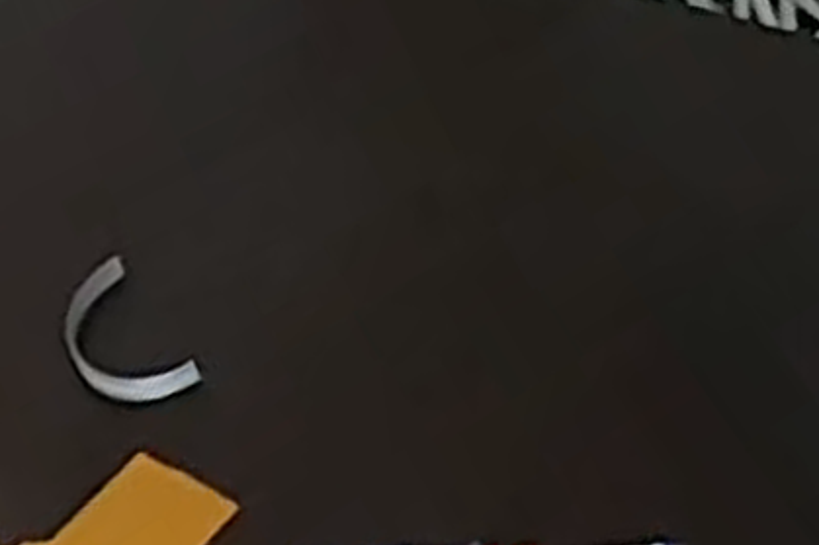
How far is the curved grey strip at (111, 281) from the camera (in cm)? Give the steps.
Opposite edges: (92, 270), (182, 395)
True size ≈ 5.3 cm
Size in the image = √((182 - 92)² + (395 - 270)²) = 154 px
Focal length ≈ 1540 px
Depth = focal length · true size / size in the image = 1540 · 5.3 / 154 = 53.0 cm
